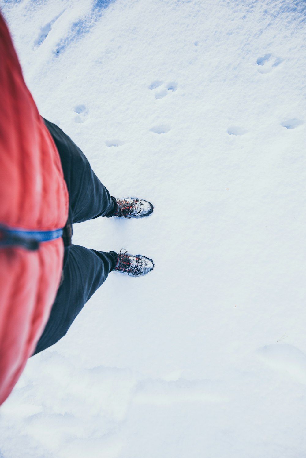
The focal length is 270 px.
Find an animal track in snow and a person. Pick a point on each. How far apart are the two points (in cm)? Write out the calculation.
Animal track in snow: pixel (164, 89), depth ≈ 150.8 cm
Person: pixel (83, 258), depth ≈ 99.9 cm
Offset in the image plane ≈ 92.7 cm
Depth offset = 150.8 − 99.9 = 50.9 cm
Distance = √(offset in the image plane² + depth offset²) = √(92.7² + 50.9²) = 105.8 cm
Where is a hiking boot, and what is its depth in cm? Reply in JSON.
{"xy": [133, 208], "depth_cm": 139.4}
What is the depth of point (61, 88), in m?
1.54
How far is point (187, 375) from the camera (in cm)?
135.5
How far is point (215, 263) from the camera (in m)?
1.41
